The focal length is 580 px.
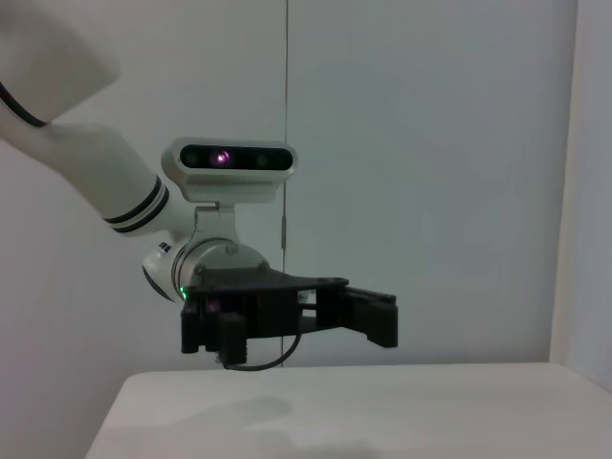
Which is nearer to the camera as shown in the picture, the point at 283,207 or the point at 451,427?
the point at 451,427

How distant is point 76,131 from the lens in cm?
38.5

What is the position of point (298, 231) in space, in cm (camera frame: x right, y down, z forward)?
(-1.7, 0.1, 74.3)

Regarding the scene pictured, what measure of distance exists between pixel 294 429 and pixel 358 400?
4.08 inches

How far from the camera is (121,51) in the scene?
0.683 m

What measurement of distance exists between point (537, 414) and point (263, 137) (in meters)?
0.447

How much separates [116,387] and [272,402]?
22.6 cm

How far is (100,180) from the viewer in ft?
1.320

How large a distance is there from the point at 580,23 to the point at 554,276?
332mm

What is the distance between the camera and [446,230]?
2.514ft

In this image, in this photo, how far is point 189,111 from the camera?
2.304ft

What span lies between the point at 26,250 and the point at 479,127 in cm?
58.6

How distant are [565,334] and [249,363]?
1.385 ft

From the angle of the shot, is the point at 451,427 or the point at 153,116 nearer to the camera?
the point at 451,427

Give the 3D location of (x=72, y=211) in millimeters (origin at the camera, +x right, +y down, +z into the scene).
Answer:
(-293, -24, 711)

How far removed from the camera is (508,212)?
0.774 meters

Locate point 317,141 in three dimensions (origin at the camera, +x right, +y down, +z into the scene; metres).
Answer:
(0.007, -0.113, 0.724)

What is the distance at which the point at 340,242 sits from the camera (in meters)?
0.751

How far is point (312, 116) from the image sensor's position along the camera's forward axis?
2.351 feet

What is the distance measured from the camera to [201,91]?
69.8cm
